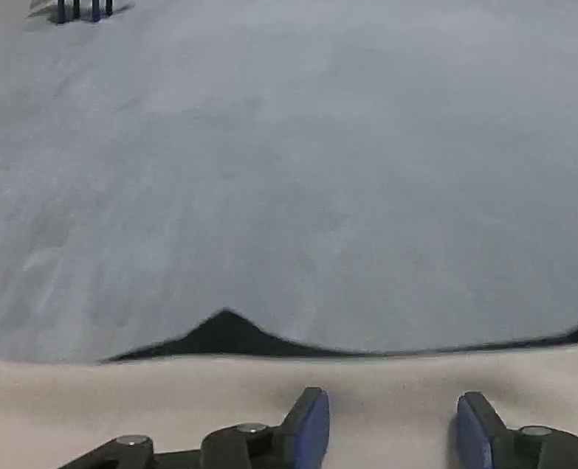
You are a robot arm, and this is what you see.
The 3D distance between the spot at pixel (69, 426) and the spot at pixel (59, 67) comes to 41.5 cm.
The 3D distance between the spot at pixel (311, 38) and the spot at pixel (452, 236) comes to 32.8 cm.
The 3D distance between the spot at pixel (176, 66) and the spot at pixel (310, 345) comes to 34.3 cm.
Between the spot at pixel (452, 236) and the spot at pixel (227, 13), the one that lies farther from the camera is the spot at pixel (227, 13).
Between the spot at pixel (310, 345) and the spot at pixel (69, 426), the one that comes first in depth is the spot at pixel (69, 426).
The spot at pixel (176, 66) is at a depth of 45.1 cm.
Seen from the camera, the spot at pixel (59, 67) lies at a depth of 47.2 cm.
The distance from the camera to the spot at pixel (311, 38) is 50.8 cm.
